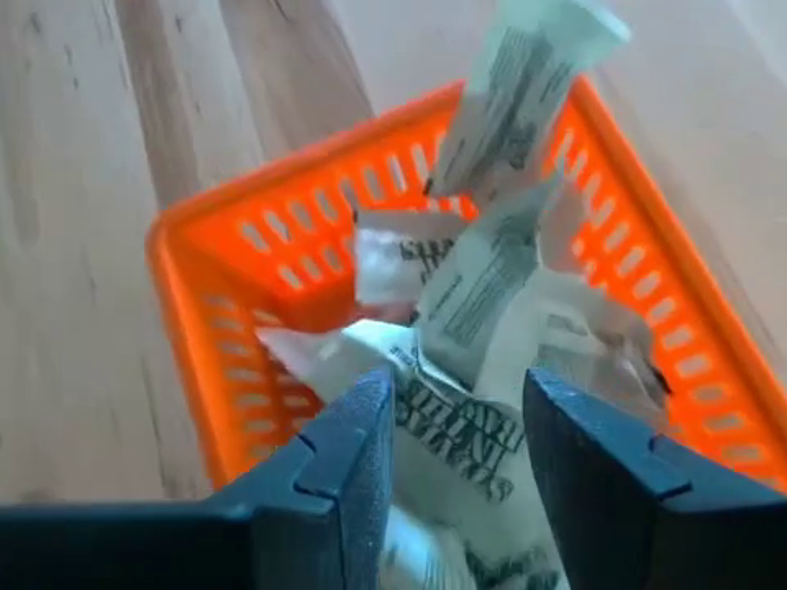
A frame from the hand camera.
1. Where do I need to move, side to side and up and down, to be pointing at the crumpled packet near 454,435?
It needs 2 mm left and 14 mm down.
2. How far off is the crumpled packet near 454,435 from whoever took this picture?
It's roughly 117 mm from the lens.
